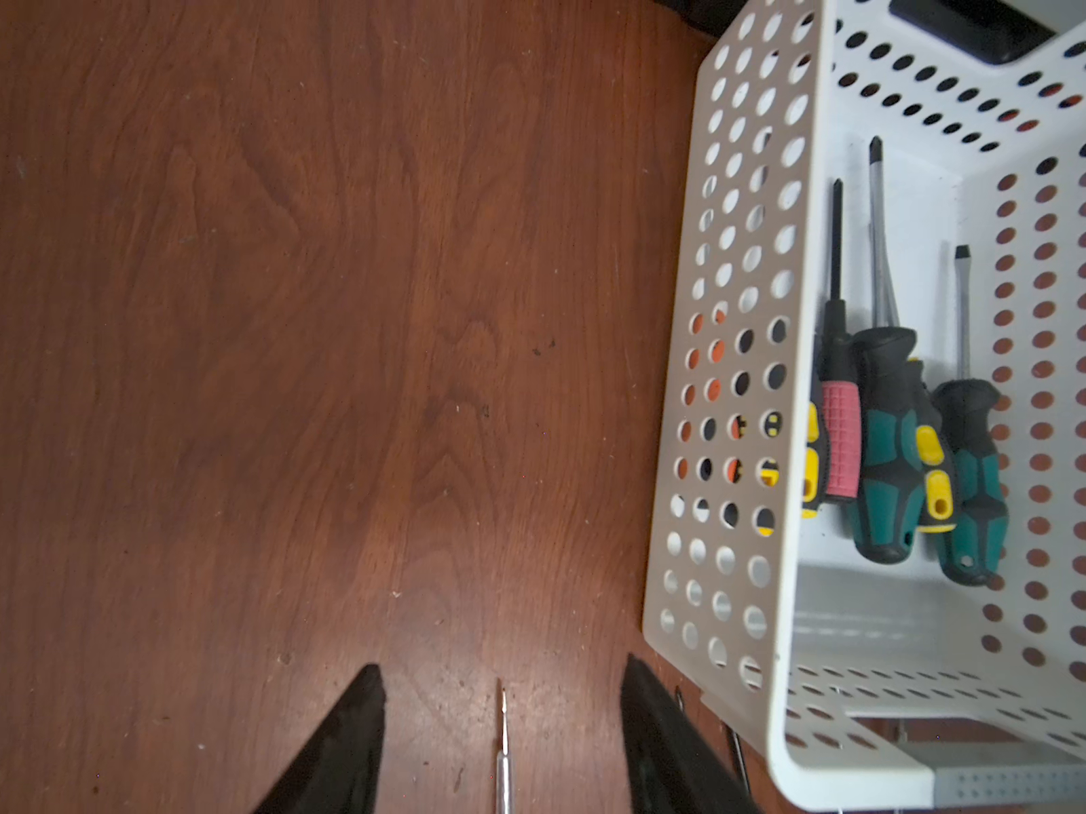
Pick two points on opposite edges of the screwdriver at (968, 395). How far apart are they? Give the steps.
Physical size ≈ 17.5 cm
Edge pixels: (962, 245), (976, 585)
Size in pixels = √((976 − 962)² + (585 − 245)²) = 340 px
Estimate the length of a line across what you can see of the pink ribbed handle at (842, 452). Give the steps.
Physical size ≈ 5.2 cm
Edge pixels: (840, 381), (844, 497)
Size in pixels = √((844 − 840)² + (497 − 381)²) = 116 px
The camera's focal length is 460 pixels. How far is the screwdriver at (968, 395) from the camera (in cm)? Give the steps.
Depth = focal length × physical size / size in pixels = 460 × 17.5 / 340 = 23.7 cm
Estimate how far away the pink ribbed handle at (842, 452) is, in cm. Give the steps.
Depth = focal length × physical size / size in pixels = 460 × 5.2 / 116 = 20.6 cm
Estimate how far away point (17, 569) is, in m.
0.154
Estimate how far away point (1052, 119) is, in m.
0.233
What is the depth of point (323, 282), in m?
0.185
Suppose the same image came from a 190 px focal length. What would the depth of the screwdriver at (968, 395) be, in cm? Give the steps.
Depth = focal length × physical size / size in pixels = 190 × 17.5 / 340 = 9.8 cm
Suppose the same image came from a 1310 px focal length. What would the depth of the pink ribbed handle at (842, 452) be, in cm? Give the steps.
Depth = focal length × physical size / size in pixels = 1310 × 5.2 / 116 = 58.7 cm
